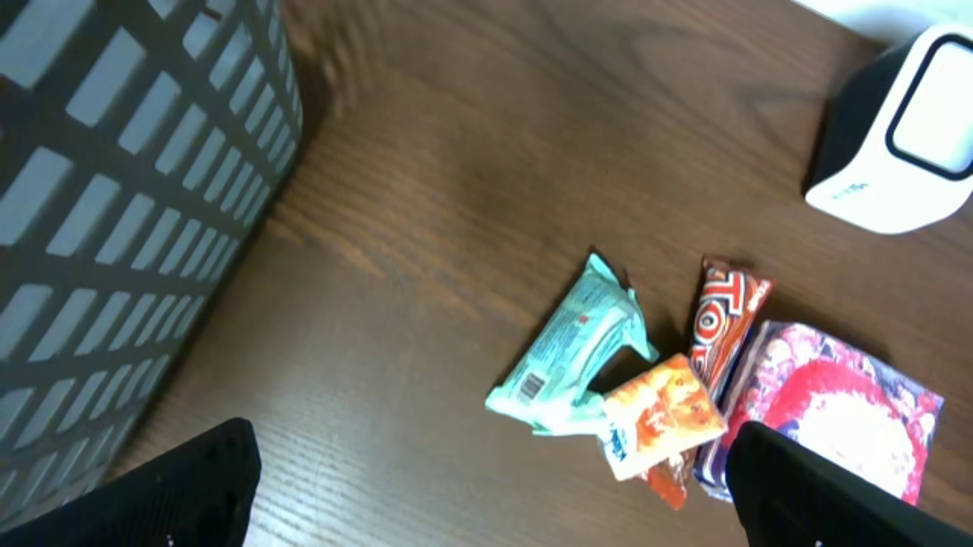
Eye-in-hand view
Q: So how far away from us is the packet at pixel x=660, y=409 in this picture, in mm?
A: roughly 301 millimetres
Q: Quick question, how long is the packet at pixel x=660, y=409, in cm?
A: roughly 7.2 centimetres
